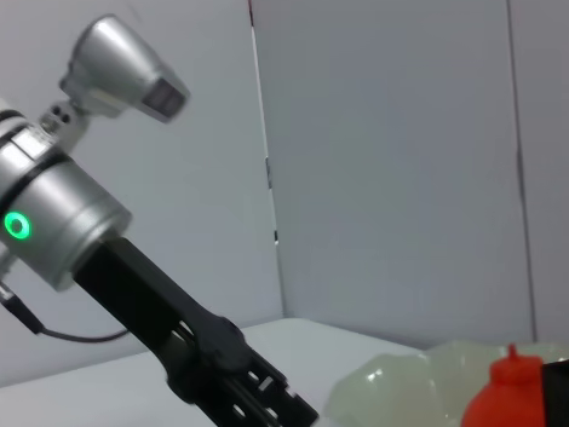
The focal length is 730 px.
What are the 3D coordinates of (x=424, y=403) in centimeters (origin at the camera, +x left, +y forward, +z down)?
(-10.9, 58.0, 14.9)

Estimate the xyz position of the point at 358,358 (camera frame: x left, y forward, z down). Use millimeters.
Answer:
(-82, 807, 159)

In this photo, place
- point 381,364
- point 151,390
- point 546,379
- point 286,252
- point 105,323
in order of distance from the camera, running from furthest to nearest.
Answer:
1. point 286,252
2. point 105,323
3. point 151,390
4. point 381,364
5. point 546,379

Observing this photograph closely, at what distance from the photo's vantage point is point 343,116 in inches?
34.86

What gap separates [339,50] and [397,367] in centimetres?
42.6

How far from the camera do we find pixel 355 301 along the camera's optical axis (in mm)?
919

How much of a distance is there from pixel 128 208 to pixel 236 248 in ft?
0.545

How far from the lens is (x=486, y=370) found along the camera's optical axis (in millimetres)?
595

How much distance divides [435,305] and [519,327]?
0.106 m

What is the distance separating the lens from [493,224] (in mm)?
733

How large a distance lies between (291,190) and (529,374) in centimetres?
53.9

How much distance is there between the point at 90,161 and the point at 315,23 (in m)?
0.321

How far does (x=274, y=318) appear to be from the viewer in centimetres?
103.8

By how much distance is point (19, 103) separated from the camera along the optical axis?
0.832 m

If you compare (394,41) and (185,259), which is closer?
(394,41)

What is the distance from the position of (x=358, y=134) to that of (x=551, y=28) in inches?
10.56

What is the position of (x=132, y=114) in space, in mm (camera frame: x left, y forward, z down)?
(189, 908, -124)

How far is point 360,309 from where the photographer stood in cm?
91.5

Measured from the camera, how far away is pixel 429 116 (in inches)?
30.64

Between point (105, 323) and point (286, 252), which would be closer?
point (105, 323)

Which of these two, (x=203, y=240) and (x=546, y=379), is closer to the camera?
(x=546, y=379)

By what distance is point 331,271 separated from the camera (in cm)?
94.9

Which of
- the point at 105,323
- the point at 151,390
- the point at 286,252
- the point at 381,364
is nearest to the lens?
the point at 381,364
